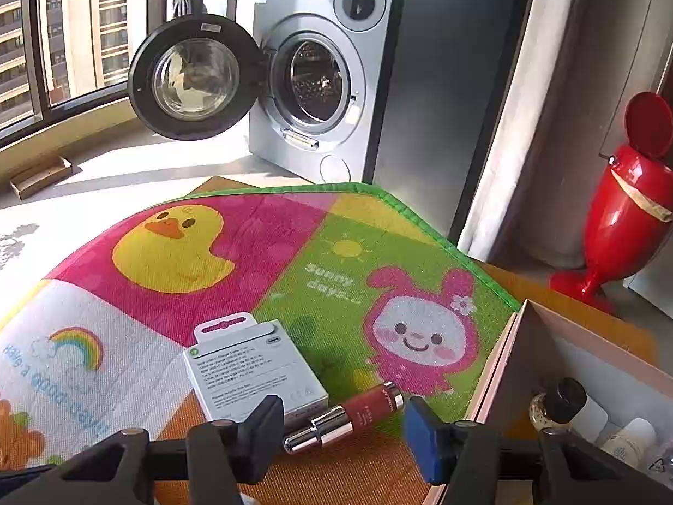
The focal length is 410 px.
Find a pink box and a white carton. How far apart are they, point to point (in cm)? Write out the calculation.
Pink box: at (506, 354), depth ≈ 21.1 cm
White carton: at (255, 372), depth ≈ 23.4 cm
Difference across the image ≈ 14.3 cm
Depth difference = 23.4 - 21.1 = 2.3 cm
Straight-line distance = √(difference across the image² + depth difference²) = √(14.3² + 2.3²) = 14.5 cm
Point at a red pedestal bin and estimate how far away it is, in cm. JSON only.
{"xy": [626, 196], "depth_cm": 81.6}
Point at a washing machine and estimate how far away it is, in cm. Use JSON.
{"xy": [320, 76], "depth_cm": 128.3}
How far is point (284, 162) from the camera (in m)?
1.512
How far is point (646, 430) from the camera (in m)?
0.221
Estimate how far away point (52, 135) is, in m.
1.417
